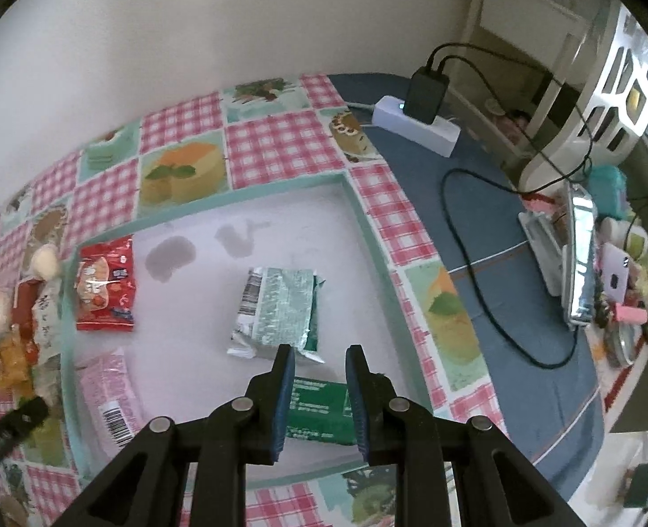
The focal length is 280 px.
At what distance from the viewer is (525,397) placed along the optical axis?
0.183 m

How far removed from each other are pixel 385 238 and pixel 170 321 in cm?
20.3

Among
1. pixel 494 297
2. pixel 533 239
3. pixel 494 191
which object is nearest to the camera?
pixel 494 297

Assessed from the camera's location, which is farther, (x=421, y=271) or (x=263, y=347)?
(x=421, y=271)

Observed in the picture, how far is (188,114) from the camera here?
31.5 centimetres

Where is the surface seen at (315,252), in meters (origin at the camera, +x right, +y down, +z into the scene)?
(-0.008, -0.009, 0.236)

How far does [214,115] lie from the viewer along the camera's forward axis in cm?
31.8

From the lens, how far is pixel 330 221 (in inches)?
9.84

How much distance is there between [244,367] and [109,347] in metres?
0.134

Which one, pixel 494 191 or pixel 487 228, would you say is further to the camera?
pixel 494 191

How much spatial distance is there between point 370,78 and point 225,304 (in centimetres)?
43.8

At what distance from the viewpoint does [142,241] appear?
0.763 feet

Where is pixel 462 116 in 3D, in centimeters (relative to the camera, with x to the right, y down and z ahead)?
(23.6, -25.5, 38.0)

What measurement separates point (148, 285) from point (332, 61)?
17.25 inches

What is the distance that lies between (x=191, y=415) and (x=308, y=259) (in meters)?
0.160

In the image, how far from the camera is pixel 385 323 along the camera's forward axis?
0.208m

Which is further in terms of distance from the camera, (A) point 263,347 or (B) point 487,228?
(B) point 487,228

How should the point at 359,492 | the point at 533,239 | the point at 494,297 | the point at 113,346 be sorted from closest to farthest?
the point at 359,492 → the point at 113,346 → the point at 494,297 → the point at 533,239

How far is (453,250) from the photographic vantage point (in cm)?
24.9

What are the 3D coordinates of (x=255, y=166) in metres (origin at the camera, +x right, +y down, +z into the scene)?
(-0.075, -0.108, 0.285)

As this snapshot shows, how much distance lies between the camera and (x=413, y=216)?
0.866ft

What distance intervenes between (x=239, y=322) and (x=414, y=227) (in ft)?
0.597

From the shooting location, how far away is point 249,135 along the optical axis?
0.308 m
